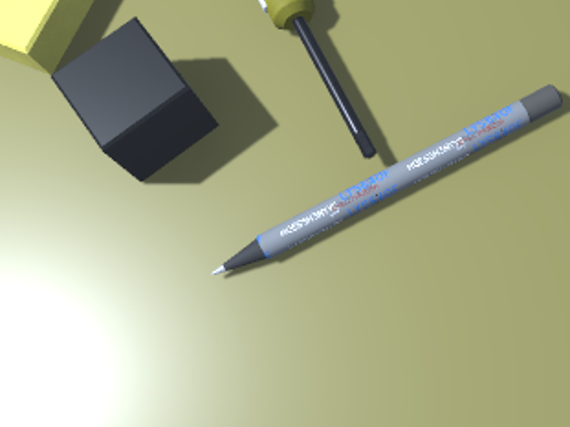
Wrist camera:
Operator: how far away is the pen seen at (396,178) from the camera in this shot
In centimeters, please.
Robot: 30.4 centimeters
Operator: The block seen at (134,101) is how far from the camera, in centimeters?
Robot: 30.3 centimeters
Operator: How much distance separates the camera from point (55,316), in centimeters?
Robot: 32.8 centimeters
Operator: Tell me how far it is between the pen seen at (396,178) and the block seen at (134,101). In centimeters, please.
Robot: 9.7 centimeters
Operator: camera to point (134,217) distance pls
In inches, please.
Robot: 13.1 inches
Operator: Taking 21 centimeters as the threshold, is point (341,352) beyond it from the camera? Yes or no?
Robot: yes
